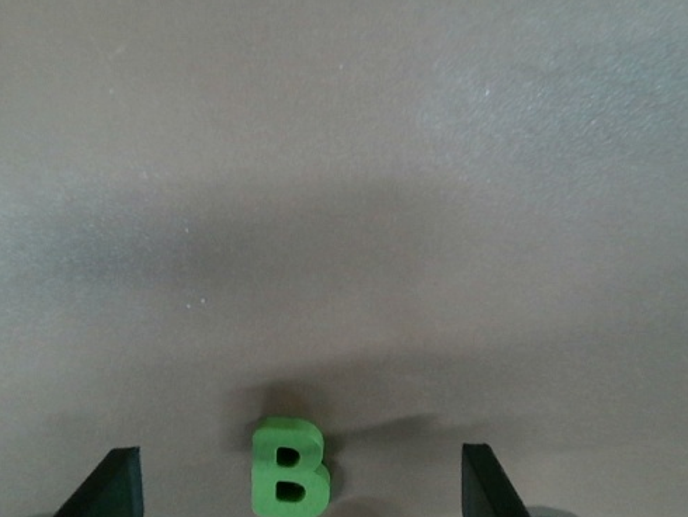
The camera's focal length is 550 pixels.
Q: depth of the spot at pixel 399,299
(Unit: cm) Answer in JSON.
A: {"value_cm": 16.8}
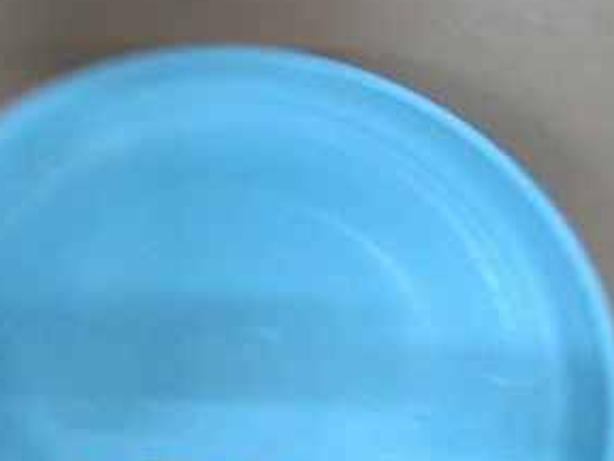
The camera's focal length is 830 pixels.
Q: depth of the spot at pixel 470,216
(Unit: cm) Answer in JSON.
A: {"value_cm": 21.5}
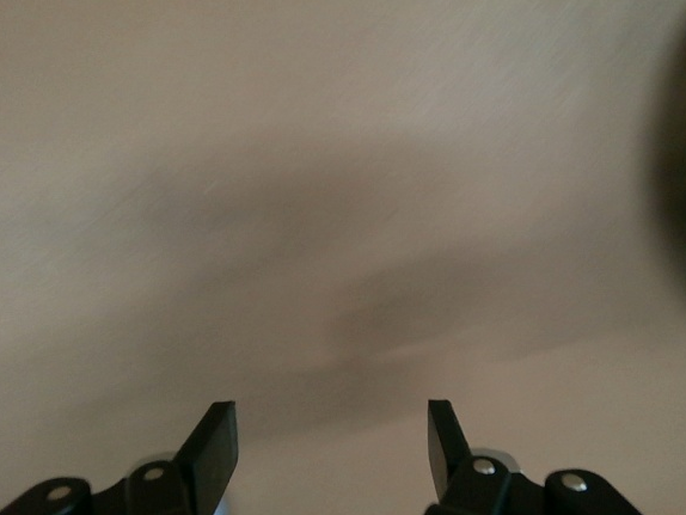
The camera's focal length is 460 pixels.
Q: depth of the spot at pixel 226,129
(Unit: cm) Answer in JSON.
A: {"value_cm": 18.4}
